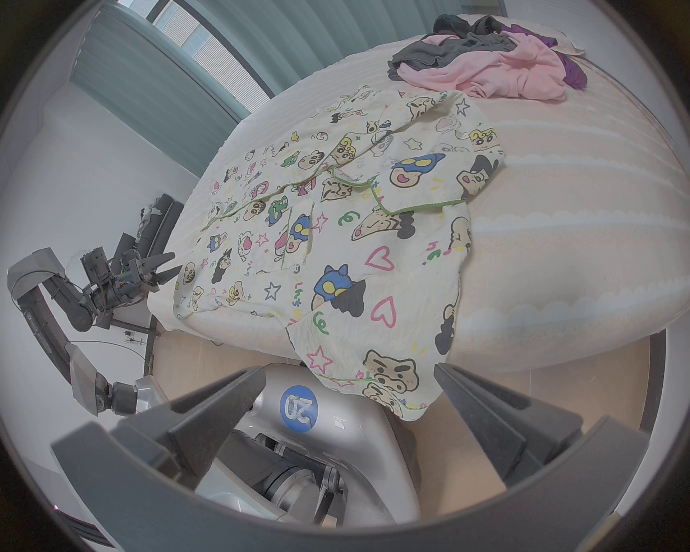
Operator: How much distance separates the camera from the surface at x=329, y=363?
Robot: I'd estimate 16.7 centimetres.
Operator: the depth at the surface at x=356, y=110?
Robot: Looks like 26.8 centimetres.
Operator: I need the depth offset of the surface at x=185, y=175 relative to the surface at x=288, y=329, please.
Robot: It's 155.7 centimetres deeper.
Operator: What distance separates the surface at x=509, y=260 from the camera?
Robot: I'd estimate 11.3 centimetres.
